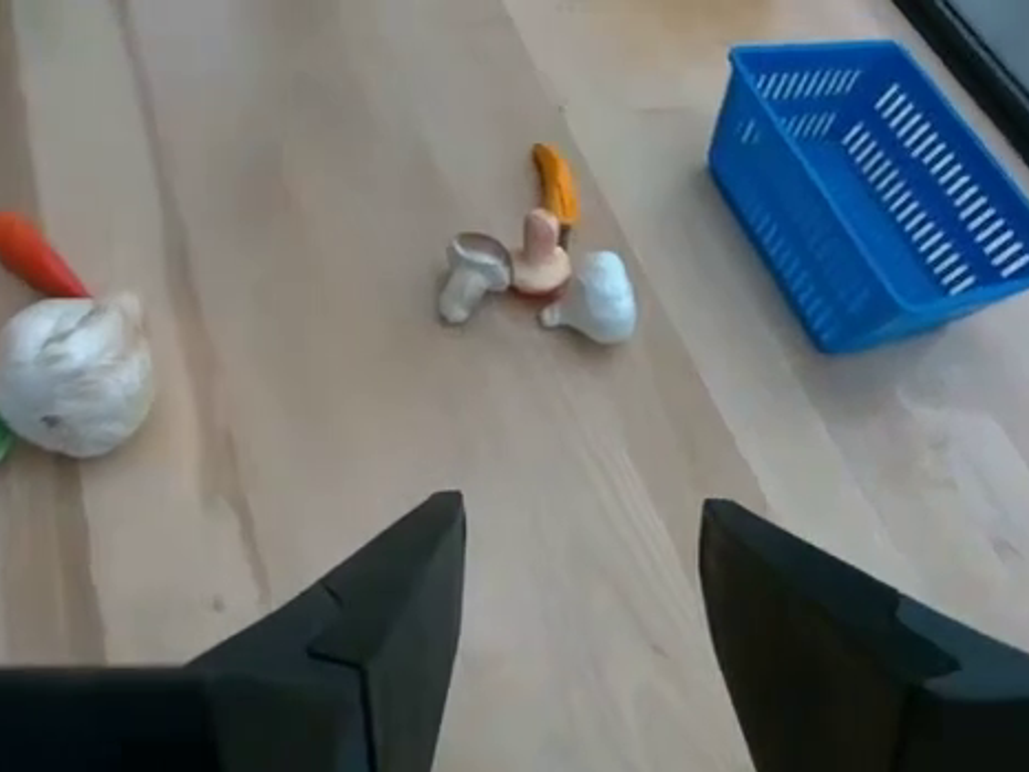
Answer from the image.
Calculate the distance from the blue basket at pixel column 899, row 232 to the garlic bulb at pixel column 69, row 389.
38.2 centimeters
Could a parallel gripper set to 30 centimeters close around the blue basket? Yes or no?
yes
Of the two, the garlic bulb at pixel column 69, row 389 and the blue basket, which is closest to the camera?
the garlic bulb
